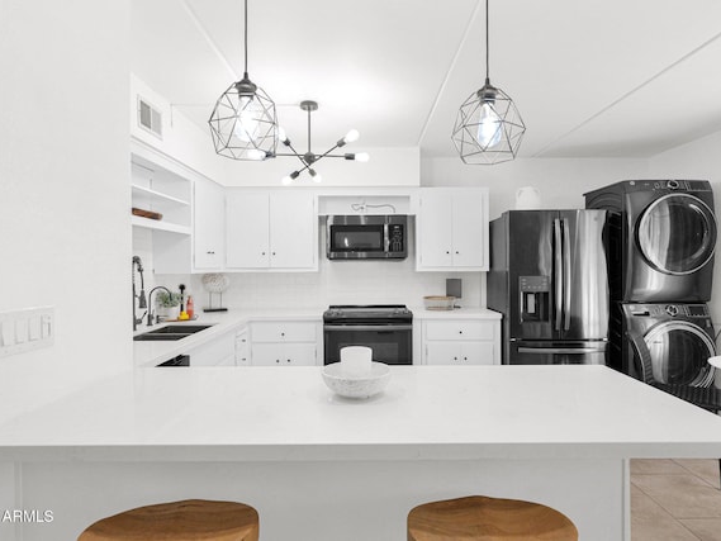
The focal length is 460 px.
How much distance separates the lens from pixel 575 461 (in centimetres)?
127

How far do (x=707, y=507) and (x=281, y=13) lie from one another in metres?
3.46

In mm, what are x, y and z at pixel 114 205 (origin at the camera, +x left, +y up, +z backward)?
(878, 231, -1643)

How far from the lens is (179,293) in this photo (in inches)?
157

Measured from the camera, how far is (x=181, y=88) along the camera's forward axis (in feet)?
9.52

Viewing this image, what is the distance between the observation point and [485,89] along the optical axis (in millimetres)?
1537

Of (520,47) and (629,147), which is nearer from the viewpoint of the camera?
(520,47)

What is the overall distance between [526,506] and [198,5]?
88.9 inches

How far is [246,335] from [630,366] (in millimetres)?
3185

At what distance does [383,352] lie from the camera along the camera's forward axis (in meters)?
4.01

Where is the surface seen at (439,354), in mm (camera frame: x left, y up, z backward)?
(-700, -745, -4048)

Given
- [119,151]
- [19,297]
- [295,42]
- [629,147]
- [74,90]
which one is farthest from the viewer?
[629,147]

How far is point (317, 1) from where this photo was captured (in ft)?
6.52

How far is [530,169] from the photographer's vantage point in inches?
185

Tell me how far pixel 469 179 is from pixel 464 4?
2.78 meters

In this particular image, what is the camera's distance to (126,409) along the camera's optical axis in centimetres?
124

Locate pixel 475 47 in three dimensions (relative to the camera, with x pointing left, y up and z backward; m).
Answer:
(-0.61, 1.17, -2.38)

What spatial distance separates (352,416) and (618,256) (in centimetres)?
339

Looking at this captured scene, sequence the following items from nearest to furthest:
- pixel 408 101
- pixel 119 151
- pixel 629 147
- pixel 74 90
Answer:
pixel 74 90
pixel 119 151
pixel 408 101
pixel 629 147

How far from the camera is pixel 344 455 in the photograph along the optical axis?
100 centimetres

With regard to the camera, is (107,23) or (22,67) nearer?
(22,67)

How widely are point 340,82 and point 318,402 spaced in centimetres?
215

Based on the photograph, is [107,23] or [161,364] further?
[161,364]
